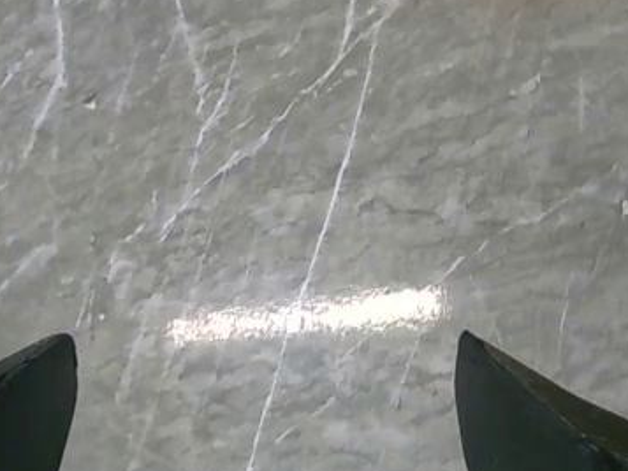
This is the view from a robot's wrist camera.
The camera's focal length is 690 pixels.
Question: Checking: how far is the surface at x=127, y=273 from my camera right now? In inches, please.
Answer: 18 in.

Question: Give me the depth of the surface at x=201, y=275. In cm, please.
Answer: 44 cm.

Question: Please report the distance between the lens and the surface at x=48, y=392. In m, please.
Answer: 0.13 m.

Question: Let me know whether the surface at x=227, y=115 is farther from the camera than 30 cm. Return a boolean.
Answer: True

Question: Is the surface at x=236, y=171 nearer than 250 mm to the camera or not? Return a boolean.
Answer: False

